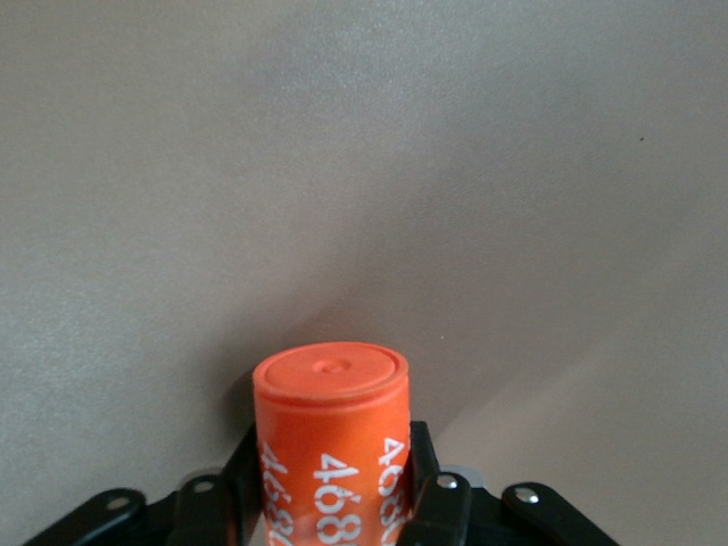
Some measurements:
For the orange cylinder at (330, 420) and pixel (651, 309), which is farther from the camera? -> pixel (651, 309)
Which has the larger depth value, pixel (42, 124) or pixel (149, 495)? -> pixel (149, 495)
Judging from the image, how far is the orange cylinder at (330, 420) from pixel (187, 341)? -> 2.3 inches
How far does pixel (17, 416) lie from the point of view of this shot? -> 5.3 inches
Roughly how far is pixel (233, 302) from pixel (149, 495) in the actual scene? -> 2.8 inches
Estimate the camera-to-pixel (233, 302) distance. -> 5.6 inches
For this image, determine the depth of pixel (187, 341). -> 5.6 inches
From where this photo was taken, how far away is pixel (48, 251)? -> 5.1 inches
